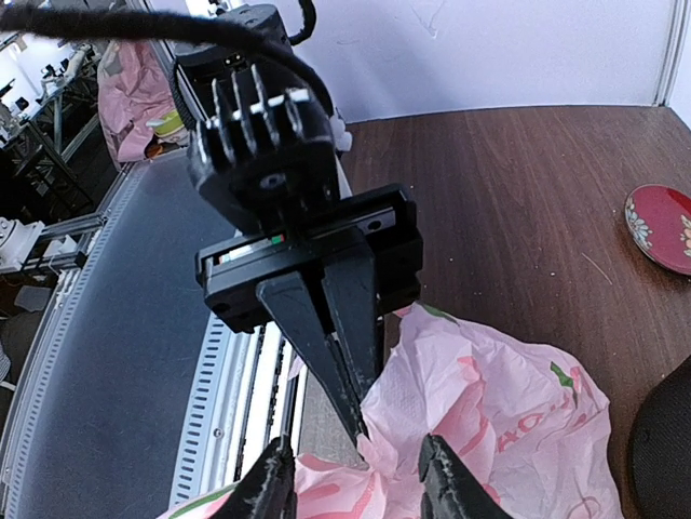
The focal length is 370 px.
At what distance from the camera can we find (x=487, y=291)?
0.396 meters

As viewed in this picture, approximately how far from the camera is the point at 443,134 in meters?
0.585

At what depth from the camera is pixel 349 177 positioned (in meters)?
0.568

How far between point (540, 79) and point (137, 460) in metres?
0.907

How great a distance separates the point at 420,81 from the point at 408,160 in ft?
0.664

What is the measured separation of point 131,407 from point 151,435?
2.27 inches

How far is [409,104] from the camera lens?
681 mm

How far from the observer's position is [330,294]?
0.134m

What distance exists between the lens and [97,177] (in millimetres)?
2470

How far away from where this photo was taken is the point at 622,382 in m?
0.292

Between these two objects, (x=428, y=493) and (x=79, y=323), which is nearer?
(x=428, y=493)

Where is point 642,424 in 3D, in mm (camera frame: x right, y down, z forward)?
(291, 166, 257)

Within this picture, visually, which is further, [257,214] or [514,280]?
[514,280]

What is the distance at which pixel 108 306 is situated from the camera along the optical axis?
522 mm

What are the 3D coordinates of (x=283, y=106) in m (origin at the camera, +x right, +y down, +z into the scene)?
(-0.014, -0.031, 0.072)

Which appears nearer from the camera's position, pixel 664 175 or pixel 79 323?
pixel 664 175

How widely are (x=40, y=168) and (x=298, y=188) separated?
3631 mm
